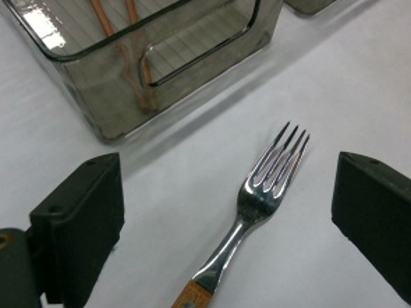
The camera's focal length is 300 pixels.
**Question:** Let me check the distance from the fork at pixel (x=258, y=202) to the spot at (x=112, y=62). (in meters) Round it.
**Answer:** 0.11 meters

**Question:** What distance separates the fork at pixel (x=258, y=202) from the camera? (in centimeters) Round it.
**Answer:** 17 centimeters

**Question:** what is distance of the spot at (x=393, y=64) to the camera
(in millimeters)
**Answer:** 226 millimeters

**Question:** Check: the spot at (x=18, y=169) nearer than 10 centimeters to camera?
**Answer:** no

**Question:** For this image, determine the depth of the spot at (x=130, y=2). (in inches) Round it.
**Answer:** 9 inches

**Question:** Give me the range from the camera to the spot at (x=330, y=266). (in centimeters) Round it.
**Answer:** 16 centimeters

